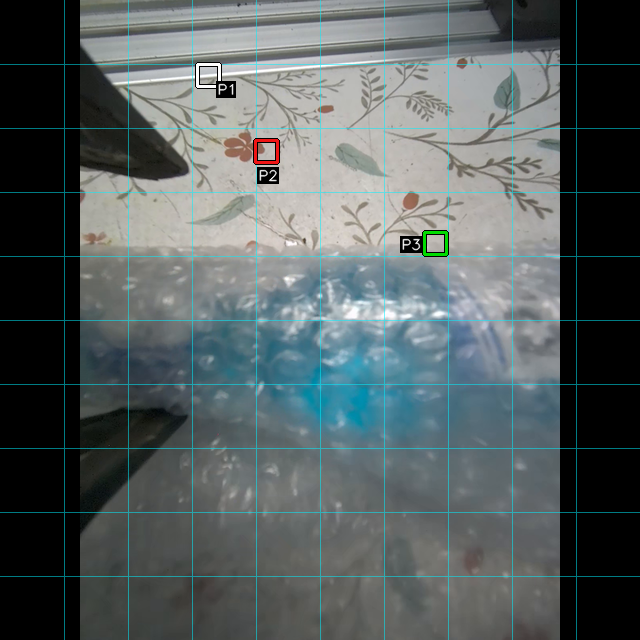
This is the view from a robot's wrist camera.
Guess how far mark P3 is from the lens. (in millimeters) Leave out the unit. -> 127
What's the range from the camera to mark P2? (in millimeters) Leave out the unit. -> 134
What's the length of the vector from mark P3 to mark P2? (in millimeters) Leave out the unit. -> 94
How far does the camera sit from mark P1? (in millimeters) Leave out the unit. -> 142
